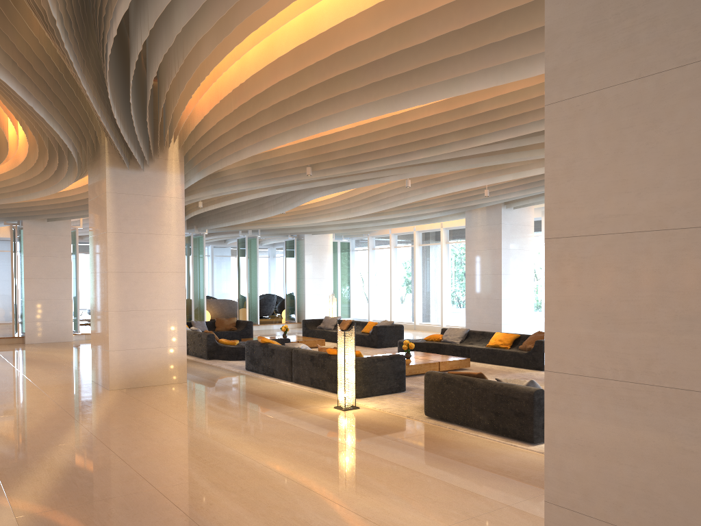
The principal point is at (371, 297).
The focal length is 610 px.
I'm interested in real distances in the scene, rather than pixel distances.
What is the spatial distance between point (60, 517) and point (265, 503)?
4.78 ft

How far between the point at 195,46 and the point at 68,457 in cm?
425

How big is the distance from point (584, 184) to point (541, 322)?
1495 cm

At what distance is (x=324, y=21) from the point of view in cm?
540

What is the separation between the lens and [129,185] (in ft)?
31.9

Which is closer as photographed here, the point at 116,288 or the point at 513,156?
the point at 513,156

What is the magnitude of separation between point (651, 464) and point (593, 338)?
1.83 ft

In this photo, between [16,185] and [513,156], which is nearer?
[513,156]

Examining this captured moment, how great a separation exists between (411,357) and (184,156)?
18.2ft

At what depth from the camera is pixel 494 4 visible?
186 inches

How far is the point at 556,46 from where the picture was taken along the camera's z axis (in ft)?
9.18

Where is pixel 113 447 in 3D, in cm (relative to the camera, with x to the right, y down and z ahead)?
(-265, 154, 624)

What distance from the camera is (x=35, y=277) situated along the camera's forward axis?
17420 mm

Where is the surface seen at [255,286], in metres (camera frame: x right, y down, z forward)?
(-4.24, -0.42, 22.09)

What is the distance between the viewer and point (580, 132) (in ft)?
8.87

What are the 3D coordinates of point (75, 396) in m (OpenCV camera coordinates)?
(-4.43, 1.48, 9.08)

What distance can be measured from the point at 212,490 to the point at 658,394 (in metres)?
3.67

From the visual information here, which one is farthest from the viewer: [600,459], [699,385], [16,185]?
[16,185]

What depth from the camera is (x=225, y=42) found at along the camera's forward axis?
5.98m

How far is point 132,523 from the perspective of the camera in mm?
4249

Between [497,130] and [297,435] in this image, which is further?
[497,130]

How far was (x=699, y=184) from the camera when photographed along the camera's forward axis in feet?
7.54

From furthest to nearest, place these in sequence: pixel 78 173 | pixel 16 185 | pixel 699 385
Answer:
1. pixel 16 185
2. pixel 78 173
3. pixel 699 385
